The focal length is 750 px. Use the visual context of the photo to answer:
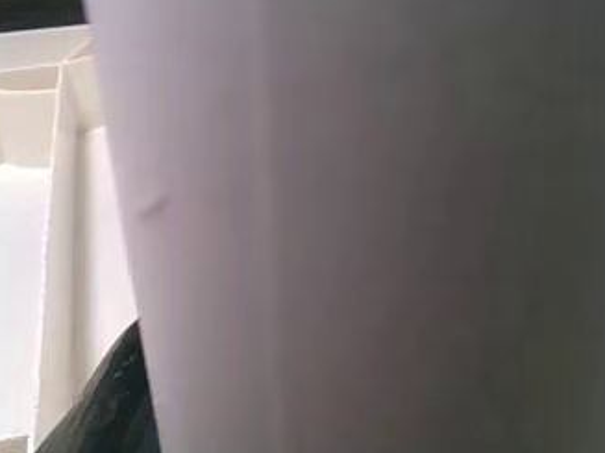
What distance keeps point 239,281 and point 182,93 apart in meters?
0.013

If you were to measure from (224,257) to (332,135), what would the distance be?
1.2 centimetres

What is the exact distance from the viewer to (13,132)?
314mm

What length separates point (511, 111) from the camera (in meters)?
0.042

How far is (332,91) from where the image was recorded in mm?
43

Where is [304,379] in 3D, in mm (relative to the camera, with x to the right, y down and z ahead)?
(0, 11, 52)

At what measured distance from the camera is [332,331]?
50 mm

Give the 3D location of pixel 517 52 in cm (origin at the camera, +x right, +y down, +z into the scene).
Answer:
(1.2, -0.9, 4.0)

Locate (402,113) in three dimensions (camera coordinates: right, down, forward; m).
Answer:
(0.006, -0.006, 0.043)

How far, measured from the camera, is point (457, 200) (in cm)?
4.5

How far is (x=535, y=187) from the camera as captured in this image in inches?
1.74

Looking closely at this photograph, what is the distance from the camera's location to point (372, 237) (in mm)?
47

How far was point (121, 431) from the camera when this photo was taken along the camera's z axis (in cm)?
6.3

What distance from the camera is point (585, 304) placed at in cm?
4.8
